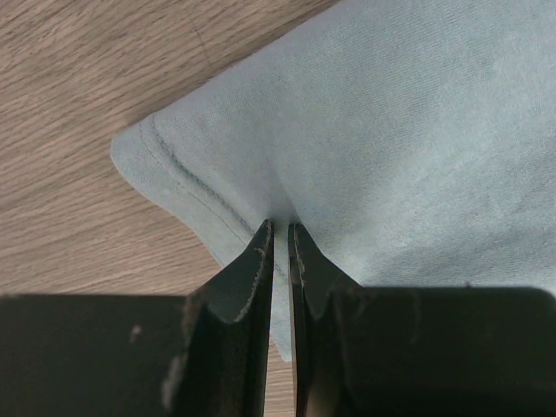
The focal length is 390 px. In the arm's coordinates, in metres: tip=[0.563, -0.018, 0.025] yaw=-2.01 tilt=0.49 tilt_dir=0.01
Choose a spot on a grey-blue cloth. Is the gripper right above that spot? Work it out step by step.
Grey-blue cloth: pixel (424, 123)
Going straight down, the gripper lands at: (284, 223)
Offset right in the image ≈ 0.045 m
Offset up in the image ≈ 0.045 m
Image right, in the arm's axes = (cos(yaw), sin(yaw)) = (cos(-2.01), sin(-2.01)) = (-0.425, -0.905)
Image up, in the arm's axes = (-sin(yaw), cos(yaw)) = (0.905, -0.425)
Move = offset right × image right + offset up × image up = 0.045 × (-0.425, -0.905) + 0.045 × (0.905, -0.425) = (0.022, -0.060) m
New position = tip + move = (0.563, -0.018) + (0.022, -0.060) = (0.585, -0.078) m
Distance to move = √(0.022² + (-0.060)²) = 0.064 m
Lined up (within 0.02 m)? 0.064 ≥ 0.02, so no
